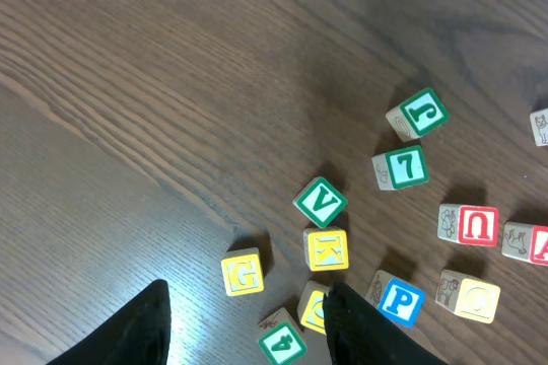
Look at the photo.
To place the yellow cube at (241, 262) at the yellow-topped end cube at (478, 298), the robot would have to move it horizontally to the right in the image.
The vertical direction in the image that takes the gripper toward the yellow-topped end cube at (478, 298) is down.
